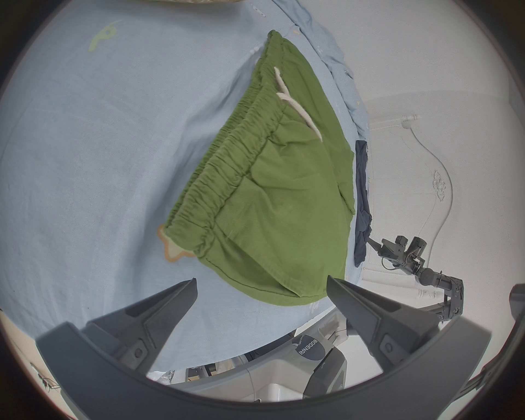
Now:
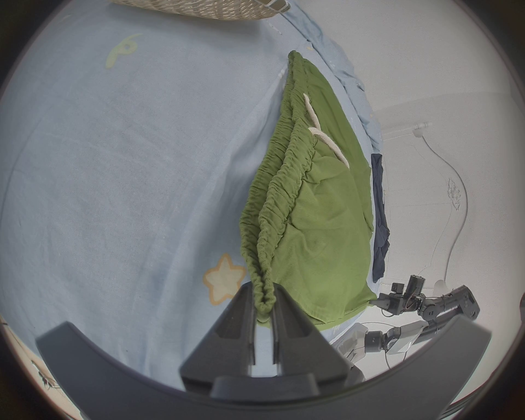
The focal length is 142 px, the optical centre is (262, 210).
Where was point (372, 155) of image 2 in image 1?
[357, 141]
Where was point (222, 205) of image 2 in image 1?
[178, 163]
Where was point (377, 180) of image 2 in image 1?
[361, 166]
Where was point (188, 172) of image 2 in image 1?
[148, 133]
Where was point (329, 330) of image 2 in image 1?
[306, 308]
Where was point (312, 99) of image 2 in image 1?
[285, 73]
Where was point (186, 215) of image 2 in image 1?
[143, 170]
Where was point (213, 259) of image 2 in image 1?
[167, 214]
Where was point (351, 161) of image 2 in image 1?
[326, 135]
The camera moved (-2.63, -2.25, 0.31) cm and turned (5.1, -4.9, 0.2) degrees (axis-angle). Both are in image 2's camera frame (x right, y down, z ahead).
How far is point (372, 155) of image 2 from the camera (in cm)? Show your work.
Match in image 1: (357, 141)
Lens distortion: too large to triangulate
Depth ≈ 58.7 cm
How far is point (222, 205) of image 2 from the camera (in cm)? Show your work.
Match in image 1: (178, 163)
Lens distortion: too large to triangulate
Depth ≈ 9.9 cm
